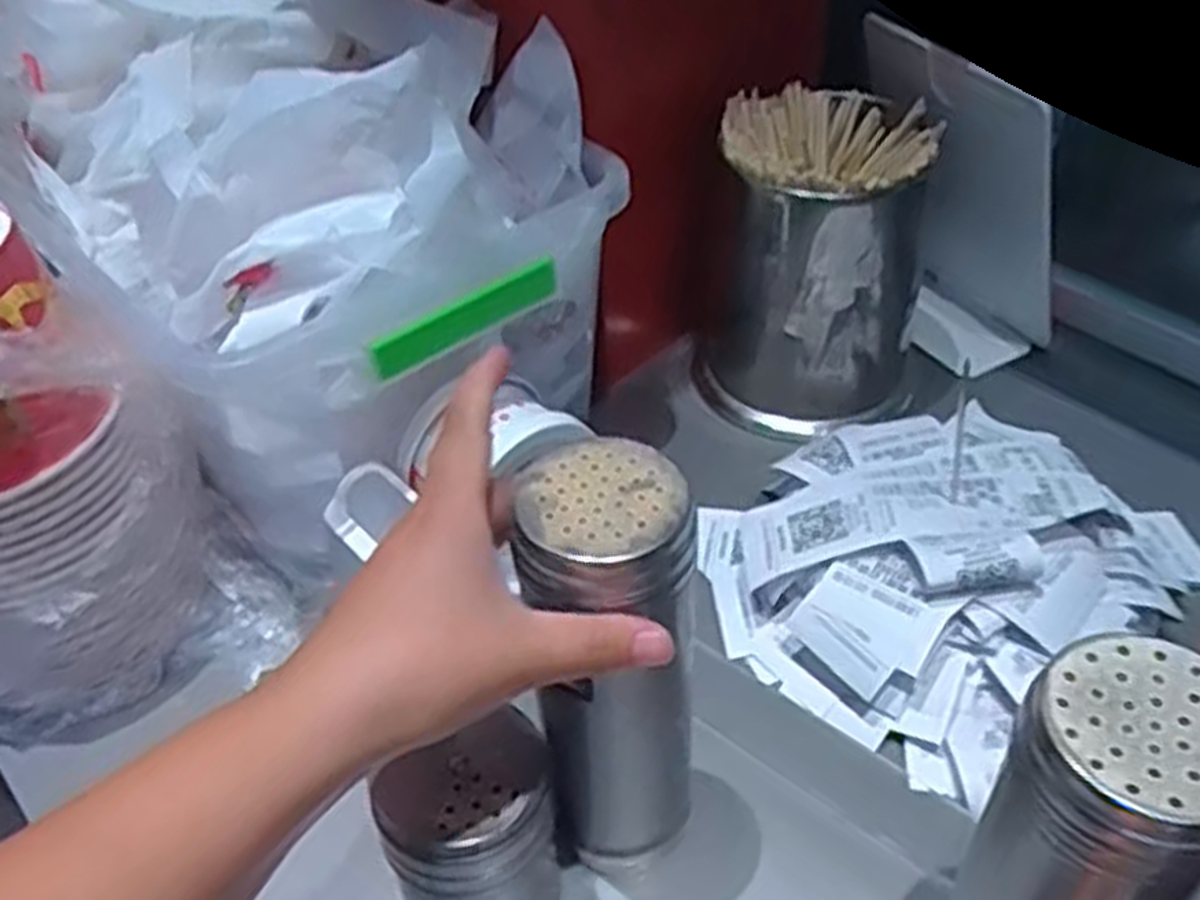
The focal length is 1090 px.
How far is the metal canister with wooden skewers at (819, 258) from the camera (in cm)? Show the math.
Edges: (837, 91), (792, 437)
Real span ≈ 21.6 cm
Span in pixels = √((837 - 792)² + (437 - 91)²) = 349 px
Distance from the camera = focal length · real span / span in pixels = 1090 · 21.6 / 349 = 67.5 cm
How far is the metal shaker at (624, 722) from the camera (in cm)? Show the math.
Edges: (603, 437), (603, 859)
Real span ≈ 16.3 cm
Span in pixels = 859 - 437 = 422 px
Distance from the camera = focal length · real span / span in pixels = 1090 · 16.3 / 422 = 42.1 cm
